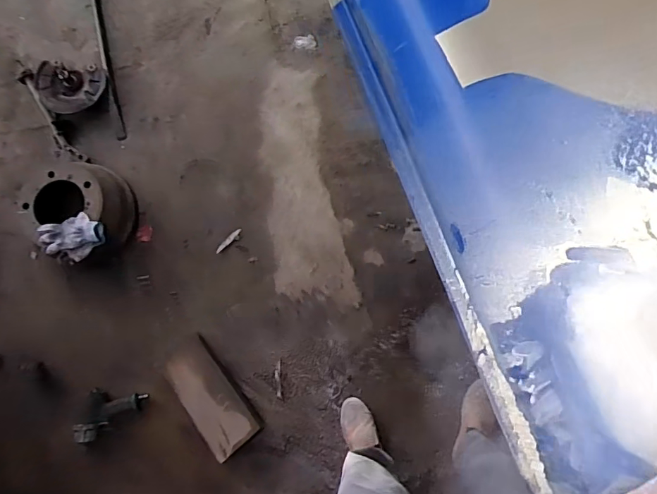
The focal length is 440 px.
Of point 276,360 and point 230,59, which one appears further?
point 230,59

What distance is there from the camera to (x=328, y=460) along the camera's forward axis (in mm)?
1310

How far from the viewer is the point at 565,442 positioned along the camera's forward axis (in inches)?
11.62

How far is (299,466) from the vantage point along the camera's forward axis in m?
1.312

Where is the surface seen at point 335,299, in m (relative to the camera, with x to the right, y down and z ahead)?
(0.023, 0.166, 1.393)

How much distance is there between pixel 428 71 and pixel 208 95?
1396mm

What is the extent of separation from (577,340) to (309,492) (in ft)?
3.932

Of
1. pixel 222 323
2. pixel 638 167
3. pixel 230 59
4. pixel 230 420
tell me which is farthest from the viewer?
pixel 230 59

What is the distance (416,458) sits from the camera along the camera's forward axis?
1365mm

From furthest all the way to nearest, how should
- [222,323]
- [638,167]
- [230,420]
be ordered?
[222,323] → [230,420] → [638,167]

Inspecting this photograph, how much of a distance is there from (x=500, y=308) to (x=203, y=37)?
1.608 meters

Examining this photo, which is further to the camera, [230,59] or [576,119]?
[230,59]

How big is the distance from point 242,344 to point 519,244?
3.949 feet

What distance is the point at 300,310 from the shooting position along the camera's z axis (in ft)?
4.682

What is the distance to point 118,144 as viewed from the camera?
1.531 metres

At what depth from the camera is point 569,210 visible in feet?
1.007

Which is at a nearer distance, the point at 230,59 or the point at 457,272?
the point at 457,272

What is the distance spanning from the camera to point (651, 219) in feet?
1.005

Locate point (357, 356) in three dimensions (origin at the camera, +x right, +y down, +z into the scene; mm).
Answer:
(91, 339, 1367)

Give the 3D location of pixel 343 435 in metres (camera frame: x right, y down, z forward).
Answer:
(0.044, 0.548, 1.290)

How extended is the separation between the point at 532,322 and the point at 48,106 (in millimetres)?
1723

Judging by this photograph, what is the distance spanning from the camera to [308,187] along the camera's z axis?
1.509 meters

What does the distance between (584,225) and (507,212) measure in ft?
0.168
